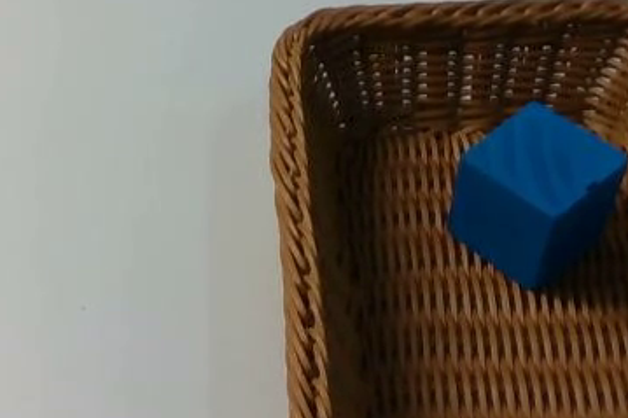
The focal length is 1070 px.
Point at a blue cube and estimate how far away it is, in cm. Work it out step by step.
Position in the image: (536, 186)
Opposite edges: (491, 262), (574, 124)
Size in pixels = sqrt((574 - 491)^2 + (262 - 124)^2) = 161 px
True size: about 7.0 cm
Distance from the camera = focal length * true size / size in pixels = 1070 * 7.0 / 161 = 46.5 cm
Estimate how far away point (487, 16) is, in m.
0.515
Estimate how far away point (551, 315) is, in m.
0.471
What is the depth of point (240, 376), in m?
0.468
